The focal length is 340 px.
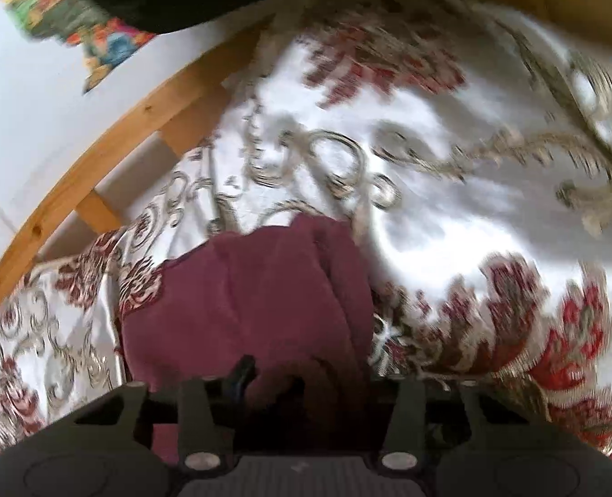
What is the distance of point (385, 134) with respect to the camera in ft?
0.738

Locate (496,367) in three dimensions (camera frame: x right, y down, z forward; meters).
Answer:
(0.079, 0.047, 0.115)

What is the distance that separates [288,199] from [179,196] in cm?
20.2

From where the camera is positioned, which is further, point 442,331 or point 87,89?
point 87,89

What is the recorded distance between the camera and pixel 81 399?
11.91 inches

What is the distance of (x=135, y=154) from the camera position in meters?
0.471

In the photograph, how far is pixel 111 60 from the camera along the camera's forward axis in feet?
1.413

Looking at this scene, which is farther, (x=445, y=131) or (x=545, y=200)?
(x=445, y=131)

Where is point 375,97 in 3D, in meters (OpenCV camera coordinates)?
(0.054, -0.119, 0.241)

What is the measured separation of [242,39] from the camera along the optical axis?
0.430 m

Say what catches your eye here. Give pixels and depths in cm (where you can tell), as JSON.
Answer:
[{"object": "wooden rail", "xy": [86, 168], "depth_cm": 43.8}, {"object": "maroon garment", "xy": [253, 295]}]

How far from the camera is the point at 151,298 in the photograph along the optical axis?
29.5 cm

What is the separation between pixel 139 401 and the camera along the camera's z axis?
2.75 inches

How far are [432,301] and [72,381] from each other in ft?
1.404

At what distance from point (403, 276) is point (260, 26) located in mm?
460

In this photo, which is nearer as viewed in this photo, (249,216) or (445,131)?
(445,131)

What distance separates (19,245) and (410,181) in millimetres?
629

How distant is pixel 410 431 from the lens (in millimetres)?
61
